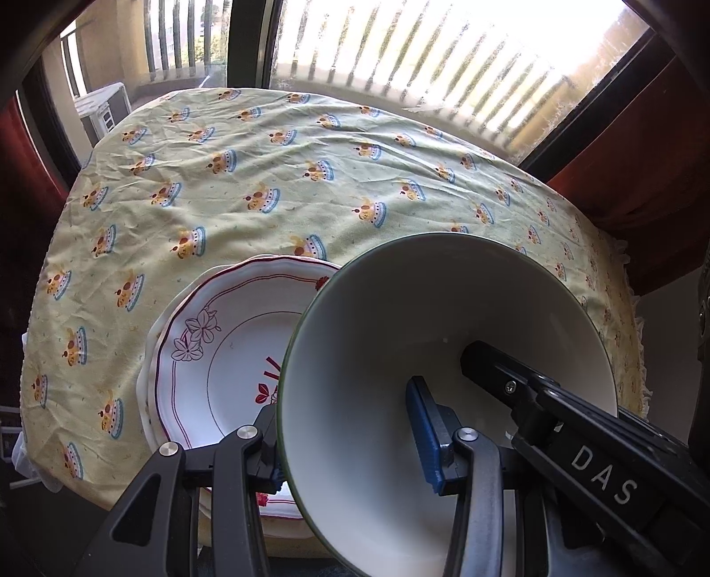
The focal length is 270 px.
What's the depth of the point at (154, 179) in this frame? (in m)
=> 0.226
How far off is the cloth at (266, 178) from whoever took this picture? (in m)
=> 0.266
Estimate, in the real 3D scene, the distance from the plates at (231, 346) to the bowls at (444, 355). (in m)
=> 0.143
Give the depth of the bowls at (444, 355) relative to the camera. (in m)
=> 0.127
Which of the plates at (231, 346) and the point at (386, 227) is at the front, depth-wise?
=> plates at (231, 346)
Which of the point at (573, 258) and the point at (282, 242) is the camera farther from?
=> point at (573, 258)
Distance from camera: which is greater, the point at (544, 227) or the point at (487, 351)?
=> point at (544, 227)
What's the depth to the point at (551, 119)? (in m)
=> 0.443
